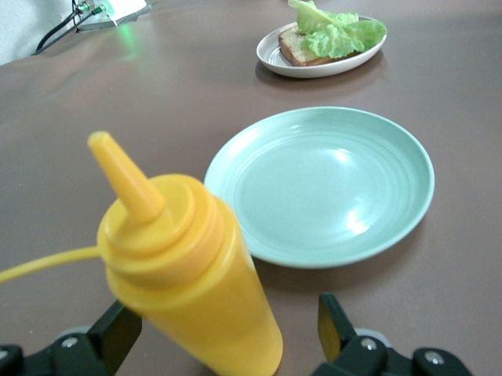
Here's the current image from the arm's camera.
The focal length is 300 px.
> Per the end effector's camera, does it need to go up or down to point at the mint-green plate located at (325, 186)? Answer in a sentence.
From the wrist cam's viewpoint, getting the tool on the mint-green plate means going up.
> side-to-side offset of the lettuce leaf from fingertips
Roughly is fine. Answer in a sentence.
The arm's lateral step to align the jaws with the lettuce leaf is 5 inches right.
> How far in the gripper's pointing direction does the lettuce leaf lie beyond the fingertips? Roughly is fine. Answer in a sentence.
The fingertips would draw even with the lettuce leaf after a forward move of 12 inches.
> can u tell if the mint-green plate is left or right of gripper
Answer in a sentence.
Relative to my fingers, the mint-green plate is on my right.
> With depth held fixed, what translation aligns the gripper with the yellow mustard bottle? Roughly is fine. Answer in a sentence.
For the TCP to aim directly at the yellow mustard bottle, the required in-plane correction is 0 inches left and 2 inches up.
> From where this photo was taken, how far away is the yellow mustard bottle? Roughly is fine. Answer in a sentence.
The photo places the yellow mustard bottle at a depth of 3 inches.
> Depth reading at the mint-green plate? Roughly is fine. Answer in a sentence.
From where the picture was taken, the mint-green plate is about 11 inches away.
